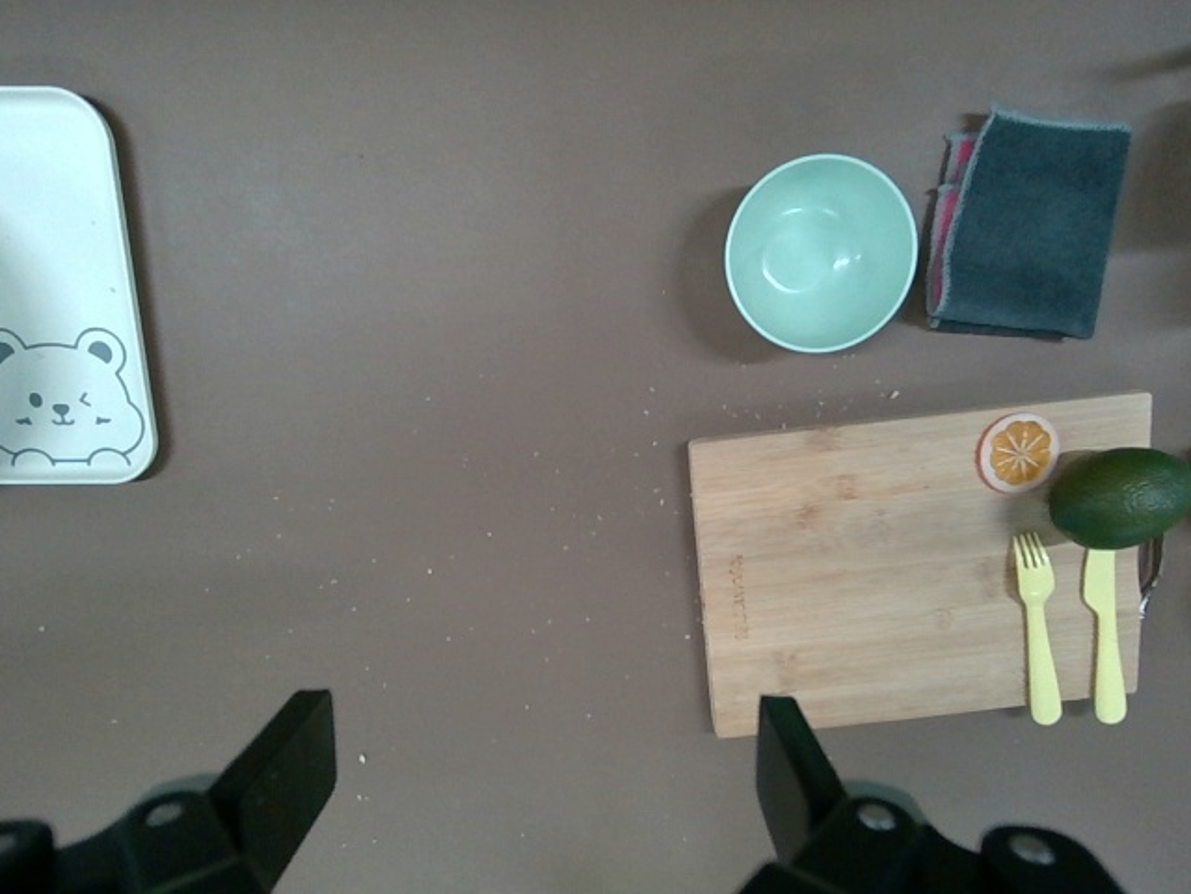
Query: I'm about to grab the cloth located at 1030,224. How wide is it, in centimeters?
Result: About 12.1 centimeters.
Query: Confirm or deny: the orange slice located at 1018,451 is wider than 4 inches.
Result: no
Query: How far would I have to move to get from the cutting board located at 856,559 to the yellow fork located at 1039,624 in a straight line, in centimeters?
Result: About 14.9 centimeters, straight-line.
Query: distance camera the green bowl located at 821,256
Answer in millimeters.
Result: Roughly 484 millimeters from the viewpoint.
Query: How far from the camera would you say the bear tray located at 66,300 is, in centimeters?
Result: Its depth is about 50.0 centimeters.
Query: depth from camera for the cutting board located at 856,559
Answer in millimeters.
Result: Around 527 millimeters.
